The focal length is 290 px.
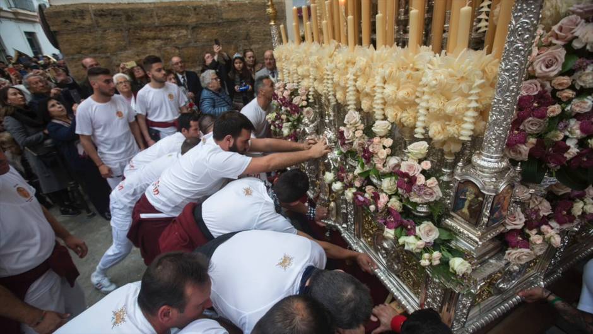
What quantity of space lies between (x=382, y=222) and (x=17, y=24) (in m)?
26.4

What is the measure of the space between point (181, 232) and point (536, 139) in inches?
84.7

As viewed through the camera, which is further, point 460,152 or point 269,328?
point 460,152

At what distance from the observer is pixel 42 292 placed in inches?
68.5

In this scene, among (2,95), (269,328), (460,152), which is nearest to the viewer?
(269,328)

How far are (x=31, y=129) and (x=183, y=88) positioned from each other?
237 cm

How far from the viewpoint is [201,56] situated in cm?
621

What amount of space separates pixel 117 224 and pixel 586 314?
3462 mm

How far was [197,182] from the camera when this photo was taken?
7.73 feet

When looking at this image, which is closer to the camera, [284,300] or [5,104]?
[284,300]

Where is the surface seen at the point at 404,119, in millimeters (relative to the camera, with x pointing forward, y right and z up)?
(1393, 516, 225)

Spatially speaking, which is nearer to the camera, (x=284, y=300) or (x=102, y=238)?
(x=284, y=300)

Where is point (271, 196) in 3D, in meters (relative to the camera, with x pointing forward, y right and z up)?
(2.12, -0.18, -0.22)

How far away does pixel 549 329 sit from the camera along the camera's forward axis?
79.6 inches

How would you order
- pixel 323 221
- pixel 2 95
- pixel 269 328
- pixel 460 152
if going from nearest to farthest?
1. pixel 269 328
2. pixel 460 152
3. pixel 323 221
4. pixel 2 95

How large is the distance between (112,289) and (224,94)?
303 centimetres

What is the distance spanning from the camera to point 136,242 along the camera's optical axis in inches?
99.2

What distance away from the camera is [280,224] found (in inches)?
82.1

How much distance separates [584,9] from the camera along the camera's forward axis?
3.72ft

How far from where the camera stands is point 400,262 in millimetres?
1730

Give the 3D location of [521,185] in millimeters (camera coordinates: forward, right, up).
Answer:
(1361, 1048, -88)

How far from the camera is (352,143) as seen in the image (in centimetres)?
182

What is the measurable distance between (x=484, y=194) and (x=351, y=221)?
4.01 ft
